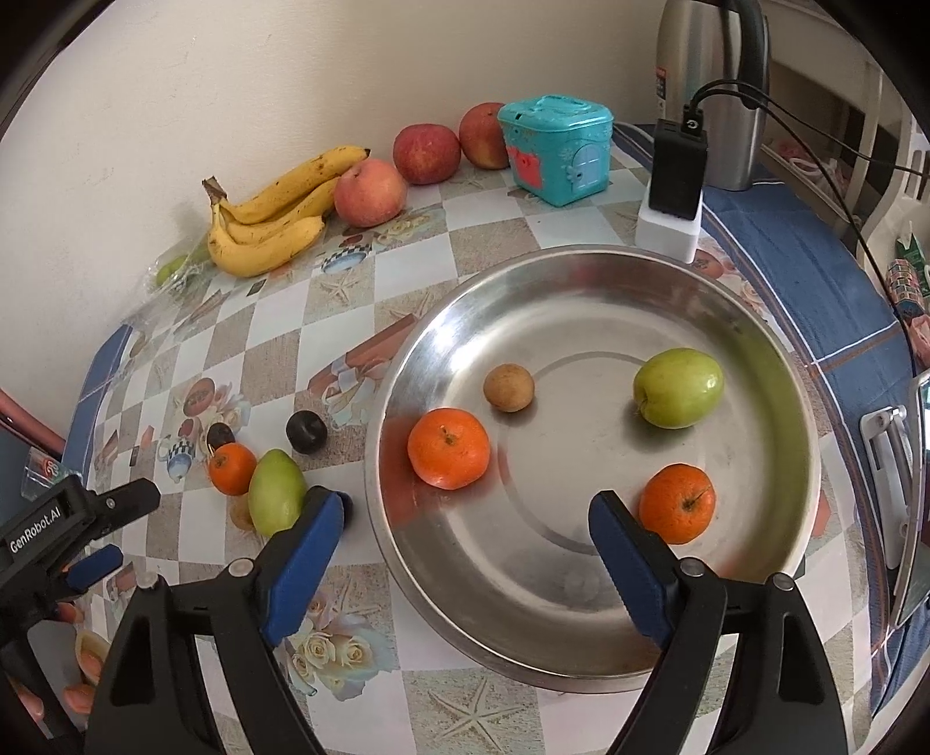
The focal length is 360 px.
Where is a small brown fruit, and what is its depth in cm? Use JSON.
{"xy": [508, 386], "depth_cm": 18.1}
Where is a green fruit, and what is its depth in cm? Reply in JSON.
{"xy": [679, 386], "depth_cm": 14.3}
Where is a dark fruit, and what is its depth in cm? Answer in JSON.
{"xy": [305, 425], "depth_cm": 20.1}
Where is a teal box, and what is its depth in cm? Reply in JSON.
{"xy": [557, 137], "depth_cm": 20.7}
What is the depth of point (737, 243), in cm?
21.2
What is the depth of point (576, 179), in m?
0.24
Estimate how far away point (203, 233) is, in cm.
38.3
